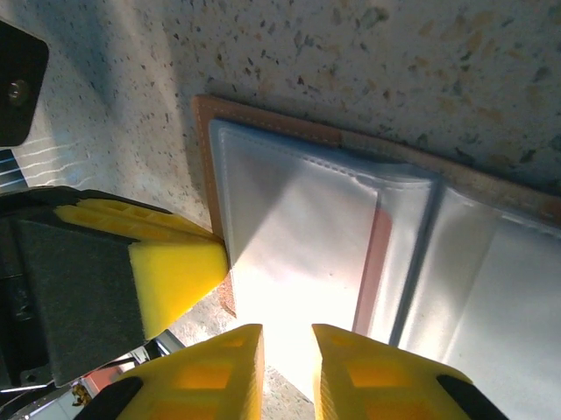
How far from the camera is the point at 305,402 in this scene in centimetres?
16.3

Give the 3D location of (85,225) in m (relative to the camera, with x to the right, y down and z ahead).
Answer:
(-0.064, 0.004, 0.112)

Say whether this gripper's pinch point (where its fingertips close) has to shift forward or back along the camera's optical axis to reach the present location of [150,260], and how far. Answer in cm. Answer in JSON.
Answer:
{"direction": "forward", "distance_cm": 1.9}

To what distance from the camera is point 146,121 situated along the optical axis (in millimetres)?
157

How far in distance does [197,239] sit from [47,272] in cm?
4.8

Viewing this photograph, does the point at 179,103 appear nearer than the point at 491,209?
No

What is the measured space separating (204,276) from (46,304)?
51mm

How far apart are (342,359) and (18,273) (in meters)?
0.107

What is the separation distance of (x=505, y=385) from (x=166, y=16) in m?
0.142

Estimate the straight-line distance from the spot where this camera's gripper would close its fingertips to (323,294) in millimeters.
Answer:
16

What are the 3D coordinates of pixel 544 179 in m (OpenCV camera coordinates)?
(0.047, -0.006, 0.061)

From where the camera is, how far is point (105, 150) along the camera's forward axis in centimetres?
21.1

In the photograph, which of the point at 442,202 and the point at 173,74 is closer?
the point at 442,202

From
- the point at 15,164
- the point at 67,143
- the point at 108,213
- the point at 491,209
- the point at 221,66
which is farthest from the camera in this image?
the point at 15,164

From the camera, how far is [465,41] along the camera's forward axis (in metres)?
0.060

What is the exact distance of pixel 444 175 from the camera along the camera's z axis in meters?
0.070

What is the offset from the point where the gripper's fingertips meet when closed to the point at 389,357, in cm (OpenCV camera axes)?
(2.1, -0.5, -2.3)

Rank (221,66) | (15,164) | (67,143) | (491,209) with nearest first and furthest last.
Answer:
(491,209), (221,66), (67,143), (15,164)

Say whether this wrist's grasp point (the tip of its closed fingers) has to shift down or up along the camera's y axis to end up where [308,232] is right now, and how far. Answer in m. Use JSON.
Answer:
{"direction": "up", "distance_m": 0.030}

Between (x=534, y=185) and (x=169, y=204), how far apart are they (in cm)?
15.5

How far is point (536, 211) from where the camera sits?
6.2cm

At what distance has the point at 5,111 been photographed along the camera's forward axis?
122mm

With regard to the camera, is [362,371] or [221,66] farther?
[221,66]

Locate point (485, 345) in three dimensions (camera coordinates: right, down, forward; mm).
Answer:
(43, 28, 71)

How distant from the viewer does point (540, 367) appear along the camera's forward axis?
2.53 inches

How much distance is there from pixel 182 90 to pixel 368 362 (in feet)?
0.360

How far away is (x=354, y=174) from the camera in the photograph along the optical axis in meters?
0.074
